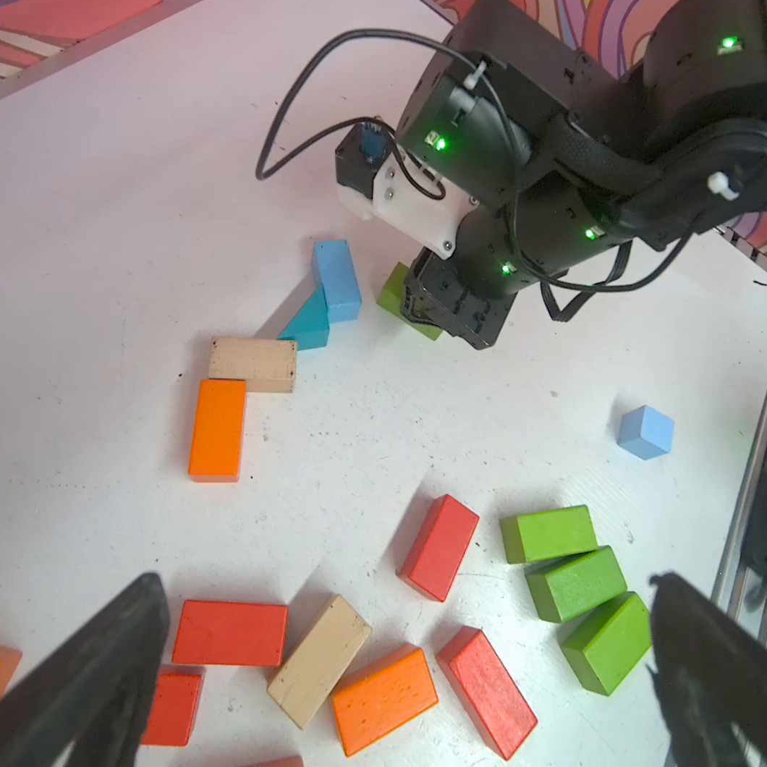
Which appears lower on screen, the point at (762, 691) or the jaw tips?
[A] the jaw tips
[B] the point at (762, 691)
B
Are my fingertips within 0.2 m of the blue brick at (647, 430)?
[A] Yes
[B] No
B
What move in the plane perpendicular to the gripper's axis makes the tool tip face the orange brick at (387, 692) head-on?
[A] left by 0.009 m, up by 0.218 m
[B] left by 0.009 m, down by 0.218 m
B
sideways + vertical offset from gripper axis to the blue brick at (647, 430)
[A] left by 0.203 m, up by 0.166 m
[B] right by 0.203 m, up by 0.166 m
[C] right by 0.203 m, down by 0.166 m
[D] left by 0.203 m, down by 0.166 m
C
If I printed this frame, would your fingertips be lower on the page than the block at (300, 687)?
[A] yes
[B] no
B
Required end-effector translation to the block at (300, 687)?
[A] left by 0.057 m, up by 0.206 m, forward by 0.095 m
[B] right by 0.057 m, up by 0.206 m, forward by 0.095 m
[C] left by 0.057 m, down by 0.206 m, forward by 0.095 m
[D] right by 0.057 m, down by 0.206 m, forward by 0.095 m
C
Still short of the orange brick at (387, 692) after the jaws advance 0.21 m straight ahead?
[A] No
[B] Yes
A
